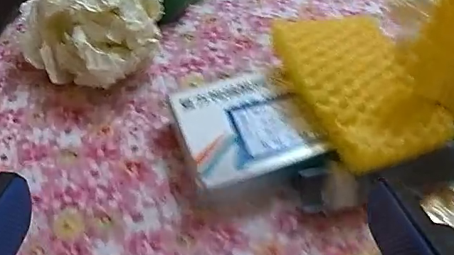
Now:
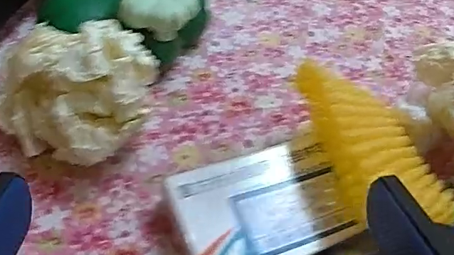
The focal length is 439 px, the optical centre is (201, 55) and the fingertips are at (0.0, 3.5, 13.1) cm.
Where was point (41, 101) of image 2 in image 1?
[64, 37]
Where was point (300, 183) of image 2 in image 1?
[292, 98]
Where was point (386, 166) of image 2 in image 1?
[381, 93]
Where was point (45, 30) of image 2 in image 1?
out of view
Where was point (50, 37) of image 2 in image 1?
out of view
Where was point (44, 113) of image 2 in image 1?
[66, 46]
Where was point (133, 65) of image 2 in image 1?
out of view
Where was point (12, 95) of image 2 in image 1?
[39, 32]
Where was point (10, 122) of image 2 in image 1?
[37, 55]
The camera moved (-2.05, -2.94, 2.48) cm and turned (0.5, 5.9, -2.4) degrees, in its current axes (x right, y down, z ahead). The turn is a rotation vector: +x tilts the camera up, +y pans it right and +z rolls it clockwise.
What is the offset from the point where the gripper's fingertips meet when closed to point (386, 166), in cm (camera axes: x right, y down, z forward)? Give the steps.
Match in image 1: (381, 93)
Lens distortion: too large to triangulate
Estimated depth ≈ 15.5 cm
Right of the camera ≈ 7.1 cm
Down from the camera ≈ 4.3 cm
From the fingertips = (right, down, depth) - fingertips = (7.1, 4.3, 15.5) - (0.0, 3.5, 13.1) = (7.1, 0.8, 2.4) cm
Between the fingers? no
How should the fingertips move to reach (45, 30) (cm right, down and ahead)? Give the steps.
Match in image 1: out of view, so can't triangulate
Estimated depth ≈ 16.9 cm
Right of the camera ≈ -6.3 cm
Down from the camera ≈ -1.0 cm
From the fingertips = (right, down, depth) - fingertips = (-6.3, -1.0, 16.9) - (0.0, 3.5, 13.1) = (-6.3, -4.5, 3.8) cm
Between the fingers? no
